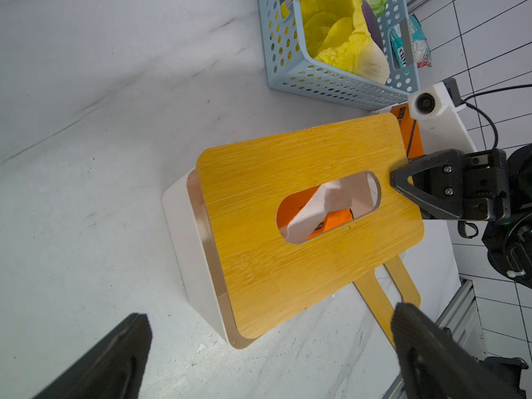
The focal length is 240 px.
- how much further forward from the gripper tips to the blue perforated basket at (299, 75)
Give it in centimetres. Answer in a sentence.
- Counting only the direction the gripper points, the blue perforated basket at (299, 75) is ahead of the jaw tips by 27.0 cm.
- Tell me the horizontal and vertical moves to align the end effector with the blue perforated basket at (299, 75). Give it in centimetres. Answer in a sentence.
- Aligning the claw with the blue perforated basket at (299, 75) in the gripper frame takes 5.4 cm right and 6.4 cm up.
